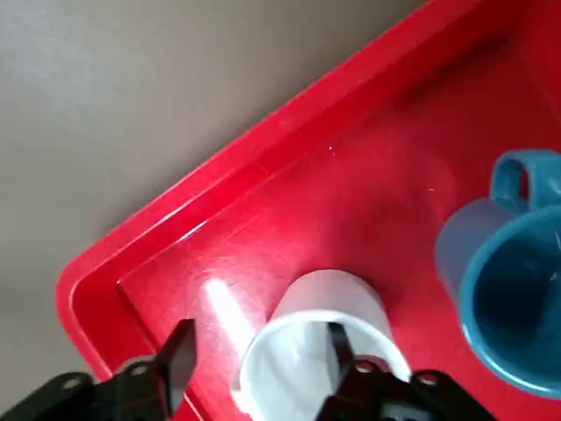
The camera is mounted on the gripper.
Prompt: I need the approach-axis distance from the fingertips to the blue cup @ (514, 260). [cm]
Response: 2.9 centimeters.

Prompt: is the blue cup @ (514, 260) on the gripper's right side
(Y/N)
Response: Y.

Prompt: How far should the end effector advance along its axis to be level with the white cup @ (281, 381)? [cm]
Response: 2.9 centimeters.

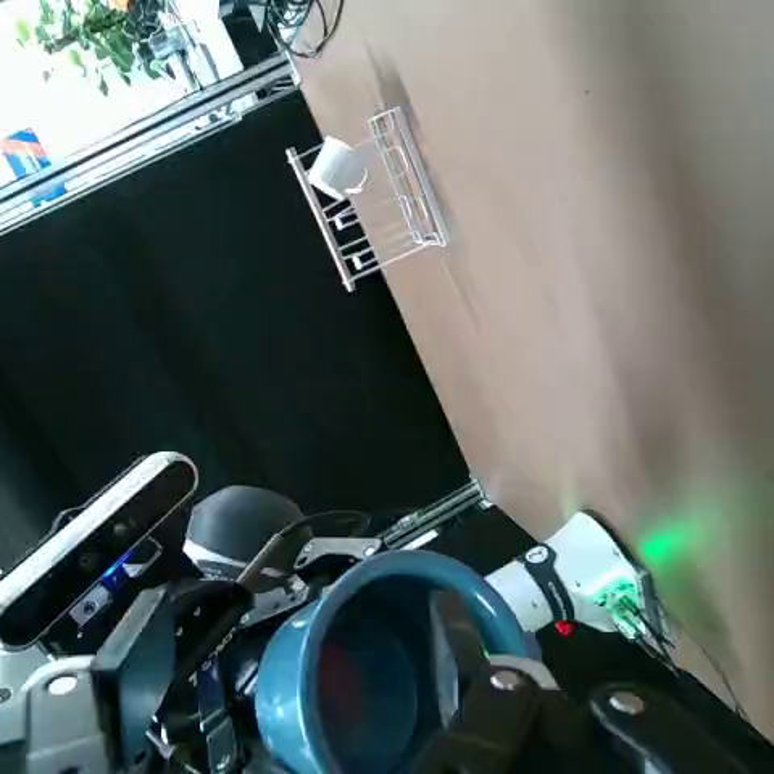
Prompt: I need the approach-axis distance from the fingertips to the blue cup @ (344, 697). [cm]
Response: 2.4 centimeters.

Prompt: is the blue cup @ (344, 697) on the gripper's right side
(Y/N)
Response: Y.

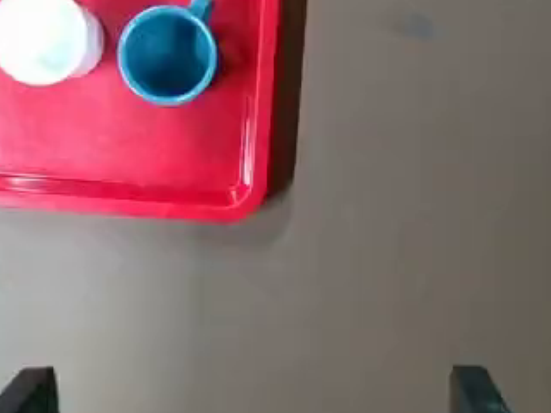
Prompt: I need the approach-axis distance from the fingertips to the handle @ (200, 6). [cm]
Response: 38.6 centimeters.

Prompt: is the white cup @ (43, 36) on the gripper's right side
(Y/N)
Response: N.

